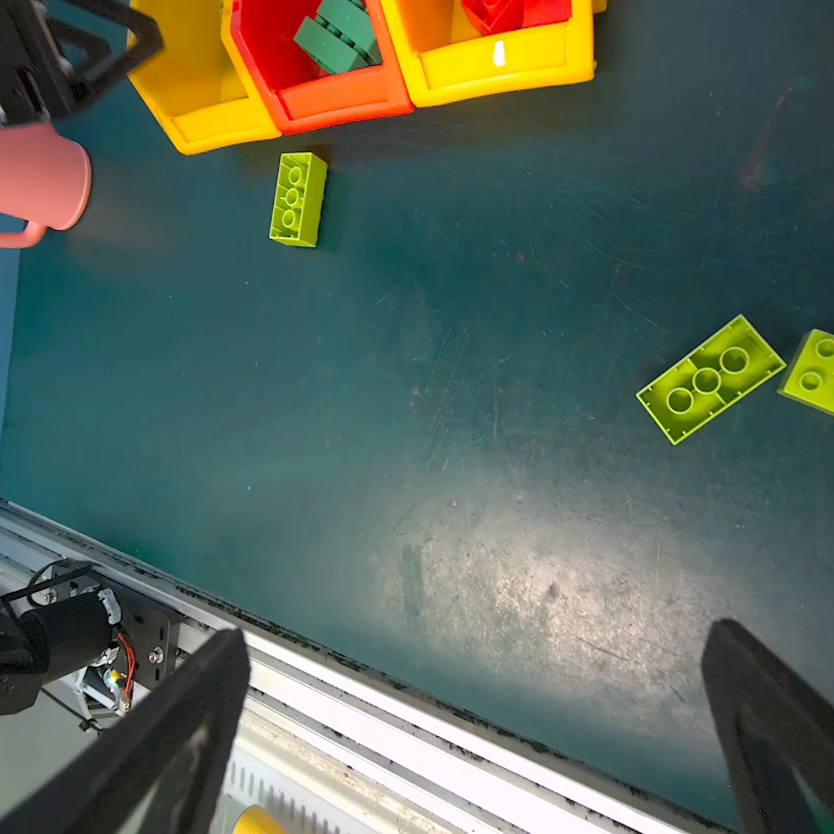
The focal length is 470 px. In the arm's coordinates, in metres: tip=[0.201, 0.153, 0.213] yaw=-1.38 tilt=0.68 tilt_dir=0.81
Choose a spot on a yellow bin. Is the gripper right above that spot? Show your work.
Yellow bin: at (456, 64)
Going straight down, the gripper lands at: (609, 520)
Error right in the picture ≈ -0.080 m
Error up in the picture ≈ 0.260 m
Picture right, in the arm's axes = (cos(yaw), sin(yaw)) = (cos(-1.38), sin(-1.38)) = (0.190, -0.982)
Picture up, in the arm's axes = (-sin(yaw), cos(yaw)) = (0.982, 0.190)
Move = error right × picture right + error up × picture up = -0.080 × (0.190, -0.982) + 0.260 × (0.982, 0.190) = (0.240, 0.128) m
Goal = tip + move = (0.201, 0.153) + (0.240, 0.128) = (0.441, 0.281) m
Distance to move = √(0.240² + 0.128²) = 0.272 m
Lined up (within 0.02 m)? 0.272 ≥ 0.02, so no
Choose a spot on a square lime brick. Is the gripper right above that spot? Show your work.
Square lime brick: at (831, 377)
Going straight down, the gripper lands at: (609, 520)
Error right in the picture ≈ 0.106 m
Error up in the picture ≈ 0.073 m
Picture right, in the arm's axes = (cos(yaw), sin(yaw)) = (cos(-1.38), sin(-1.38)) = (0.190, -0.982)
Picture up, in the arm's axes = (-sin(yaw), cos(yaw)) = (0.982, 0.190)
Move = error right × picture right + error up × picture up = 0.106 × (0.190, -0.982) + 0.073 × (0.982, 0.190) = (0.092, -0.090) m
Goal = tip + move = (0.201, 0.153) + (0.092, -0.090) = (0.293, 0.063) m
Distance to move = √(0.092² + (-0.090)²) = 0.129 m
Lined up (within 0.02 m)? 0.129 ≥ 0.02, so no
